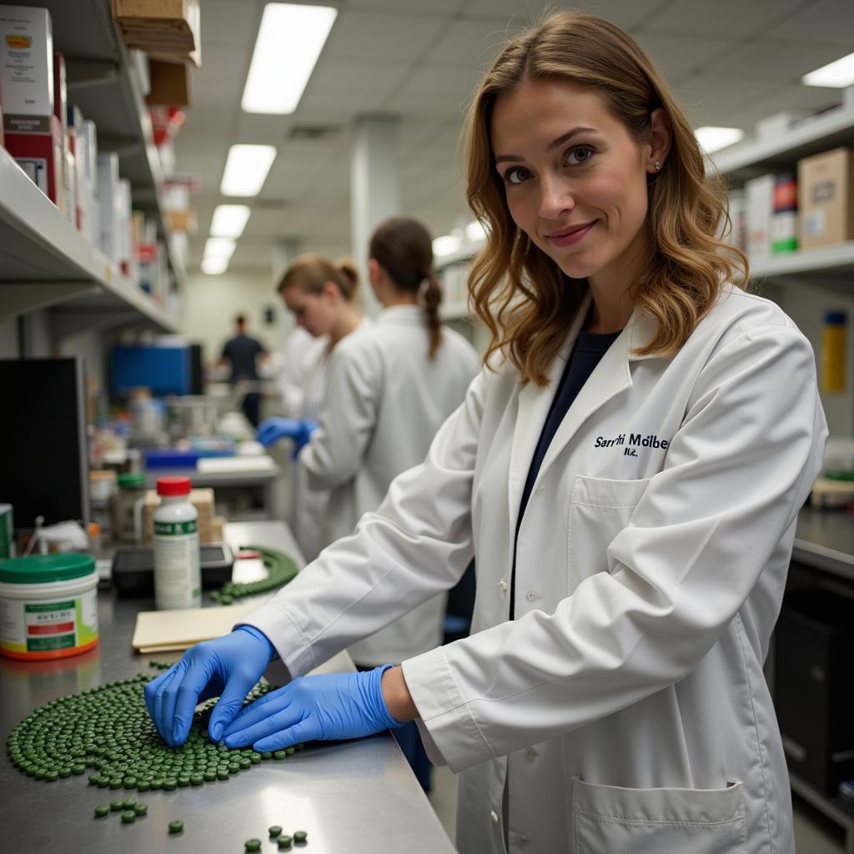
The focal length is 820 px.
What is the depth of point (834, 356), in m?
2.770
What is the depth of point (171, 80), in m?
2.279
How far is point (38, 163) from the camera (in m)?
1.201
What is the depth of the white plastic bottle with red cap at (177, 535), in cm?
142.1
